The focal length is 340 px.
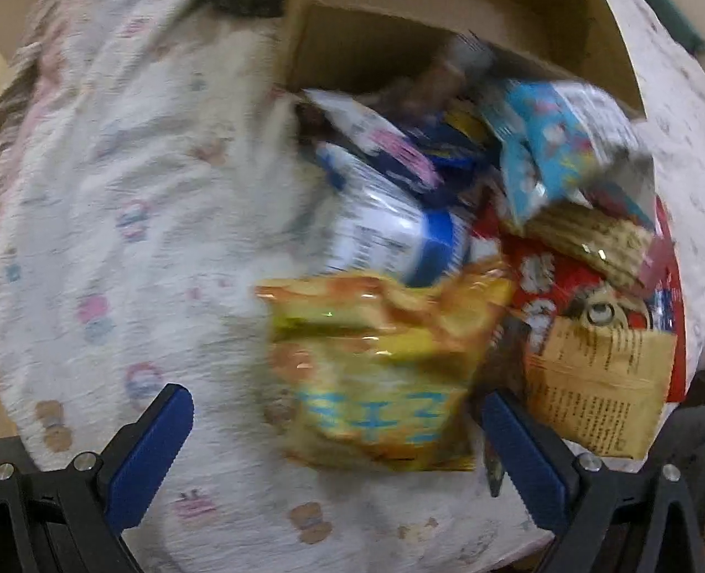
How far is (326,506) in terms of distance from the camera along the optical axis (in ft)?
0.47

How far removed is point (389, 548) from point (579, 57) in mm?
443

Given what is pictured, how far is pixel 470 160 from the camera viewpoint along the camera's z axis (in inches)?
6.26

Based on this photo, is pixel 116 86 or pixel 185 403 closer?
pixel 185 403

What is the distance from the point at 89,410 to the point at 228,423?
0.07 metres

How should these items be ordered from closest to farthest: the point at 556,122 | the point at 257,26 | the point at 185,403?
1. the point at 185,403
2. the point at 556,122
3. the point at 257,26

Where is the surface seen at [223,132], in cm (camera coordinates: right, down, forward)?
(-7.1, -8.6, 16.7)

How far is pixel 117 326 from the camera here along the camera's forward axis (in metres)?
0.14

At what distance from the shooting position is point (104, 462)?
0.06 metres

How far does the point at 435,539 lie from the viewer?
0.497 feet

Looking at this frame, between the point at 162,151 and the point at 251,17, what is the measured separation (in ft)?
0.44

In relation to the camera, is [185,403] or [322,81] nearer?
[185,403]

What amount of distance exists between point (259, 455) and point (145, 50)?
26.5cm

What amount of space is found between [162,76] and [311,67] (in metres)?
0.10

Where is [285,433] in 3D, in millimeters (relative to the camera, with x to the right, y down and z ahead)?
(-31, 69, 148)

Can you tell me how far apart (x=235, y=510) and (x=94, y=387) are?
0.09 meters

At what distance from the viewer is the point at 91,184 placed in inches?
5.74

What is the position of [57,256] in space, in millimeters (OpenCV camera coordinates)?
(-159, -17, 132)

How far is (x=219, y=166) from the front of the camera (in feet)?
0.54

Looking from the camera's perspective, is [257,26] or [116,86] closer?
[116,86]

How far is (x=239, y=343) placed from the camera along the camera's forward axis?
0.492ft

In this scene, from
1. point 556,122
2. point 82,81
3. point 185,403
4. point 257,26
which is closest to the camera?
point 185,403

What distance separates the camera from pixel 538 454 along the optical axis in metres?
0.07
